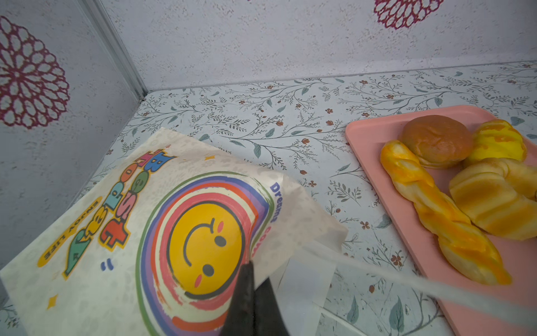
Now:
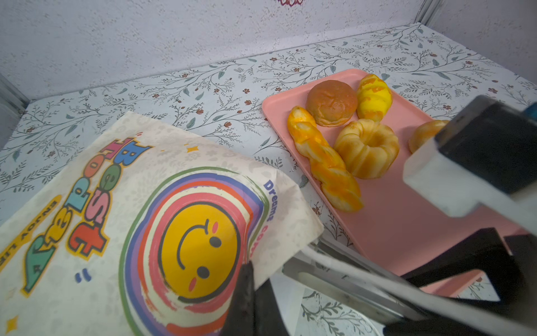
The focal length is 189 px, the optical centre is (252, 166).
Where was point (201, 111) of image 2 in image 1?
[281, 123]
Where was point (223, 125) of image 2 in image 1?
[301, 141]
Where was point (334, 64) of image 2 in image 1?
[440, 97]
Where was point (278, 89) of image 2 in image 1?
[365, 114]
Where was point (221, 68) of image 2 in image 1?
[306, 84]
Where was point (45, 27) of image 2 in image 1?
[172, 35]
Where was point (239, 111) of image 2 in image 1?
[319, 130]
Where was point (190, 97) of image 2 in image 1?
[272, 108]
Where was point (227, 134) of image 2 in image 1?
[303, 151]
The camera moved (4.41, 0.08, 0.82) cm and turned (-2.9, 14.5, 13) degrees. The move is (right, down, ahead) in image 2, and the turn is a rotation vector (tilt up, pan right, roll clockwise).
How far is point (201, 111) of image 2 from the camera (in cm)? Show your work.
In image 1: (281, 123)
Lens distortion: small
Corrected for the turn = (281, 123) rotated by (2.9, -14.5, -13) degrees = (222, 113)
Disparity in x = 222 - 201 = 21 px
Pixels from centre = 222 - 252 = -30 px
Depth = (focal length * move right - pixels from centre * move ahead) / disparity = (189 * 4.41 - (-30) * 0.82) / 21 = (833.49 - (-24.6)) / 21 = 858.09 / 21 = 40.9 cm
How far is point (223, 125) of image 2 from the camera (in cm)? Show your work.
In image 1: (301, 141)
Lens distortion: small
Corrected for the turn = (301, 141) rotated by (2.9, -14.5, -13) degrees = (245, 127)
Disparity in x = 245 - 223 = 22 px
Pixels from centre = 245 - 252 = -7 px
Depth = (focal length * move right - pixels from centre * move ahead) / disparity = (189 * 4.41 - (-7) * 0.82) / 22 = (833.49 - (-5.74)) / 22 = 839.23 / 22 = 38.1 cm
